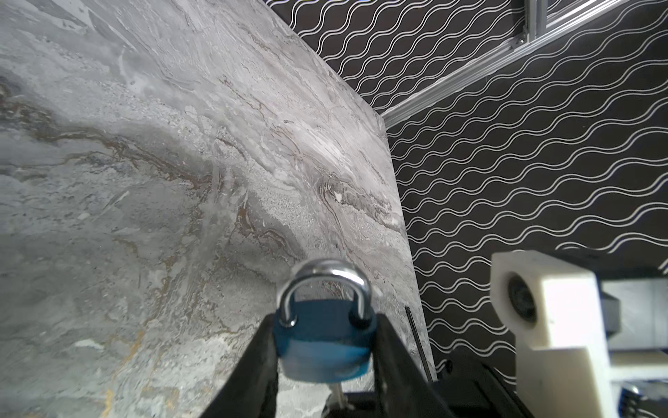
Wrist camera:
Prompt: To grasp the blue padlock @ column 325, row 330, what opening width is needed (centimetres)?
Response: That'd be about 3.6 centimetres.

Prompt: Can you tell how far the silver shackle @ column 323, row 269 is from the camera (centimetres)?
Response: Roughly 7.1 centimetres from the viewpoint.

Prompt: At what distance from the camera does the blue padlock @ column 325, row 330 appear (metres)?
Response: I'd say 0.080 metres.

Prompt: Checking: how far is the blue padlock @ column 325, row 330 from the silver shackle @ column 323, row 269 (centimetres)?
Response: 2.4 centimetres or so.

